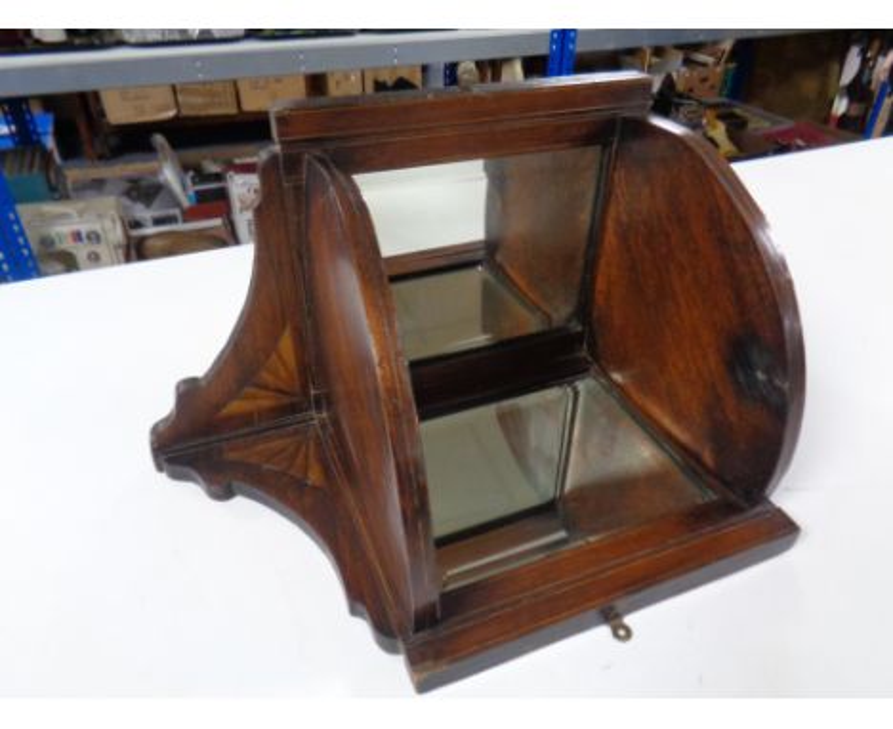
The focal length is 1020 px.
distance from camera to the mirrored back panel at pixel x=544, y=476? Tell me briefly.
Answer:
Approximately 792 mm.
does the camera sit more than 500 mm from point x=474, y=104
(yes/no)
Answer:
yes
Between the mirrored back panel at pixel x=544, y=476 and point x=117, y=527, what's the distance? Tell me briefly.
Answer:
roughly 325 mm
